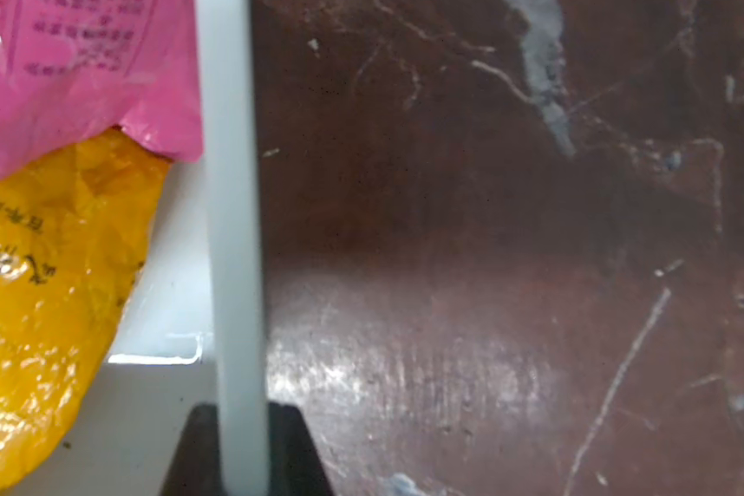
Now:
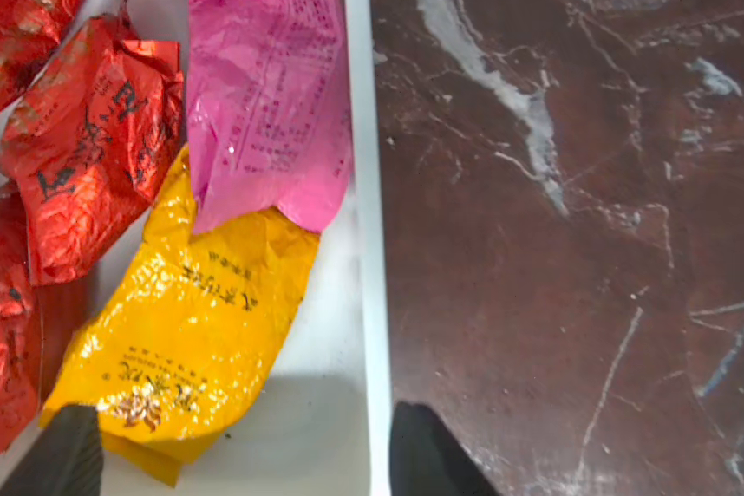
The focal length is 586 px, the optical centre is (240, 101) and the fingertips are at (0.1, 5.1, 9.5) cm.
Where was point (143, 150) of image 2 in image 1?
out of view
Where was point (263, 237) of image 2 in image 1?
[69, 164]
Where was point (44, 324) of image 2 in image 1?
out of view
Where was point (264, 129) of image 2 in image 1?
out of view
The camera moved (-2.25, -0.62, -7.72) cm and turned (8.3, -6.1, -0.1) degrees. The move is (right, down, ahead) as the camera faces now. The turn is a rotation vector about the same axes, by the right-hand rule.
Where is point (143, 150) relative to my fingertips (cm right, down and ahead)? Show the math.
In image 1: out of view, so can't triangulate
Estimated depth ≈ 19.6 cm
Right of the camera = (x - centre x) · depth / focal length = (143 - 240) · 19.6 / 586 = -3.2 cm
Down from the camera = (y - centre y) · depth / focal length = (150 - 101) · 19.6 / 586 = 1.6 cm
Offset = (right, down, depth) - fingertips = (-3.2, 1.6, 19.6) - (0.1, 5.1, 9.5) = (-3.3, -3.5, 10.1) cm
Between the fingers? no
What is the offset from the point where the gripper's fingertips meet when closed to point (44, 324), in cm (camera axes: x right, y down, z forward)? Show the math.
In image 1: out of view, so can't triangulate
Estimated depth ≈ 20.2 cm
Right of the camera ≈ -6.8 cm
Down from the camera ≈ 7.2 cm
Offset = (right, down, depth) - fingertips = (-6.8, 7.2, 20.2) - (0.1, 5.1, 9.5) = (-6.9, 2.1, 10.7) cm
Between the fingers? no
